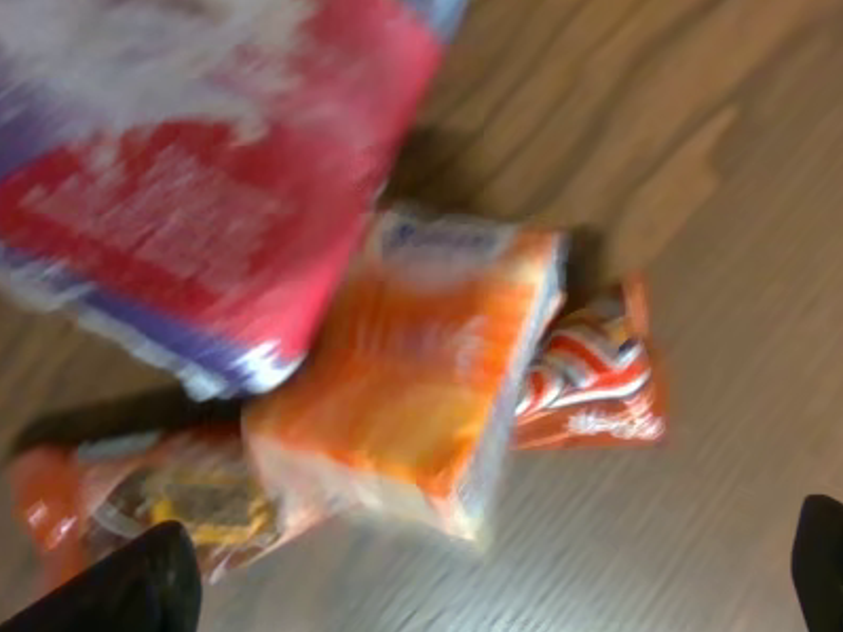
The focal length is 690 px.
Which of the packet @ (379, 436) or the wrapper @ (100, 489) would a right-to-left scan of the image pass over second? the wrapper
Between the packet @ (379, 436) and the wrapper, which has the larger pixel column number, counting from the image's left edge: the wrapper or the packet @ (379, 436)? the packet
